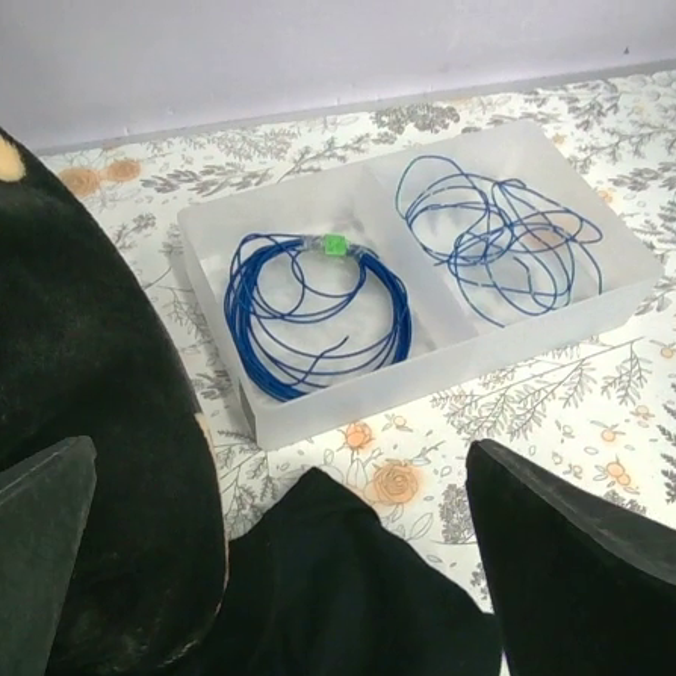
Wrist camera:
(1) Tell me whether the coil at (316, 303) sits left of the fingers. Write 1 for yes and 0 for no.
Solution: 0
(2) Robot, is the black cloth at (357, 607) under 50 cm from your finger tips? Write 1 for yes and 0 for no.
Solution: 1
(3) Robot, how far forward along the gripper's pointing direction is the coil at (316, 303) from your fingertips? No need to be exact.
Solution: about 0.26 m
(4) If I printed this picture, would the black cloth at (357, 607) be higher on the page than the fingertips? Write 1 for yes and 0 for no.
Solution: 0
